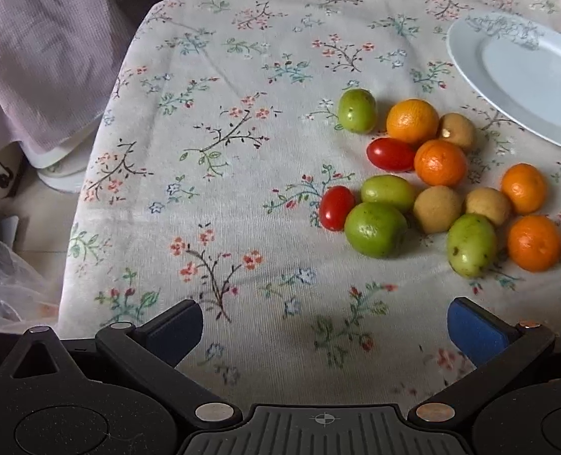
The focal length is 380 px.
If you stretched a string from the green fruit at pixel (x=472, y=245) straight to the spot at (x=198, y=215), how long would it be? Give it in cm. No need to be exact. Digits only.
15
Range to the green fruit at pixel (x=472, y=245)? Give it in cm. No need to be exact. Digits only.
17
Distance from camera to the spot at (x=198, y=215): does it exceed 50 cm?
nope
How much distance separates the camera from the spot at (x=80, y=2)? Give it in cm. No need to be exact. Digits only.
39
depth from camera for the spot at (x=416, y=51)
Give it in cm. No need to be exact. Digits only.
29
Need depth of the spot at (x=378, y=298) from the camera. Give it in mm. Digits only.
187
